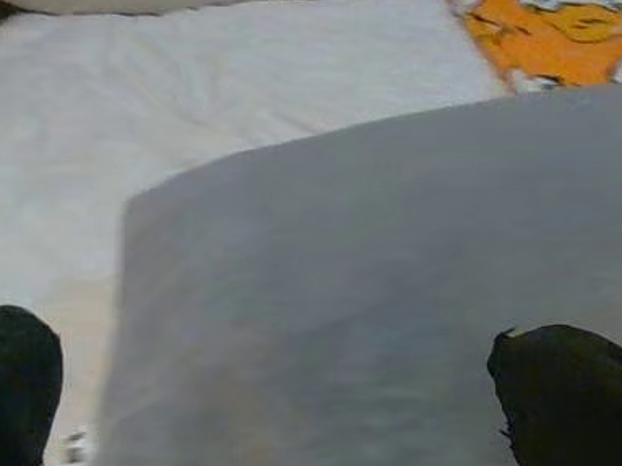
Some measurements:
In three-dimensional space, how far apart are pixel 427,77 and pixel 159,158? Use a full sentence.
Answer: The segment joining pixel 427,77 and pixel 159,158 has a length of 0.301 m.
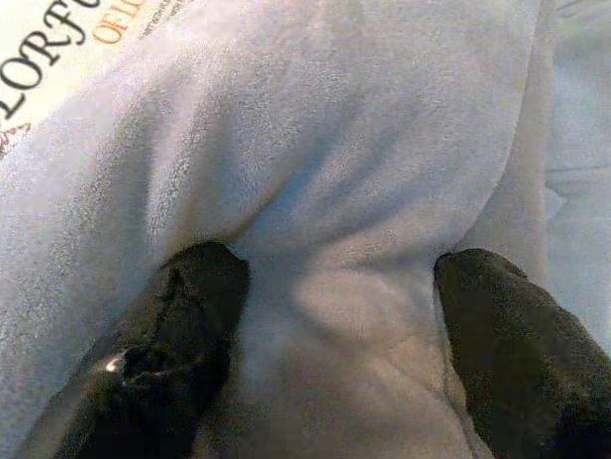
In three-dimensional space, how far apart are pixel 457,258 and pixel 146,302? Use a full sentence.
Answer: The segment joining pixel 457,258 and pixel 146,302 has a length of 0.072 m.
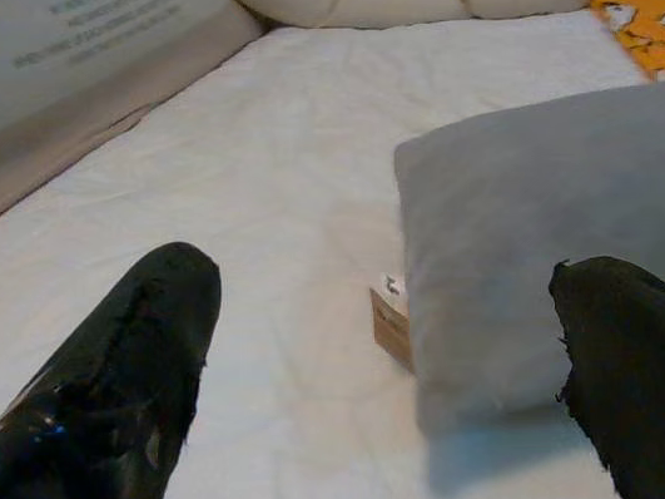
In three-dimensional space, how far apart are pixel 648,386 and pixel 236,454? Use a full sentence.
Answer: The segment joining pixel 648,386 and pixel 236,454 has a length of 0.265 m.
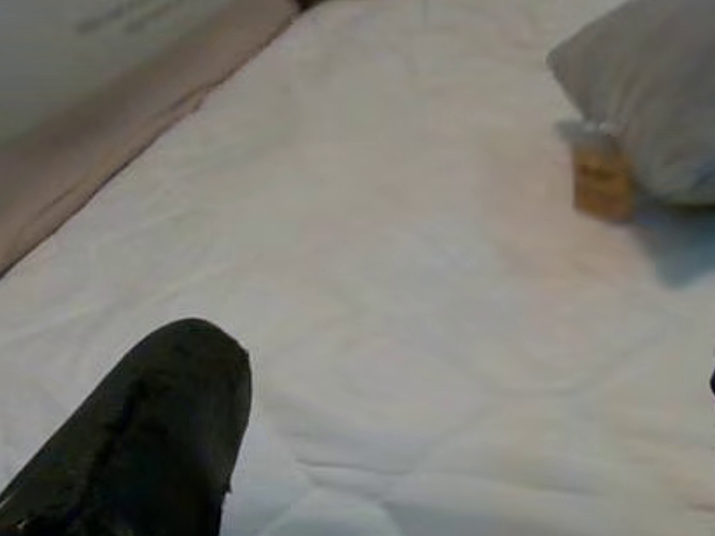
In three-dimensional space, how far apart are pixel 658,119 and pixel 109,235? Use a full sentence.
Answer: The segment joining pixel 658,119 and pixel 109,235 has a length of 0.449 m.
